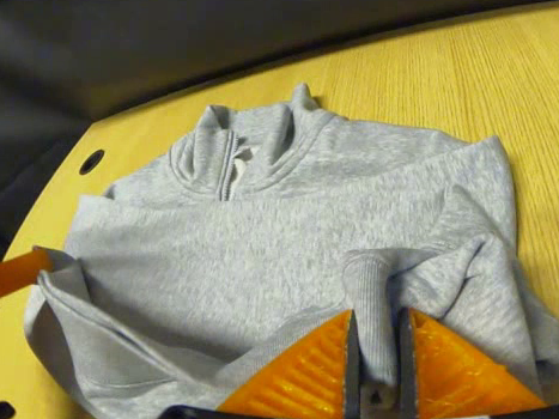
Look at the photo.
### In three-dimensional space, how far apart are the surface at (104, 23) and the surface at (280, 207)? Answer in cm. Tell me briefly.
40.6 centimeters

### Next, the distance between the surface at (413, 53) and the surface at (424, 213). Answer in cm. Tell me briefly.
Close to 22.2 centimeters.

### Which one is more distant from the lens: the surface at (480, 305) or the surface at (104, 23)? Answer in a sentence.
The surface at (104, 23) is farther.

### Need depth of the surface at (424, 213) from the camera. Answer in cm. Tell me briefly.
Close to 21.2 centimeters.

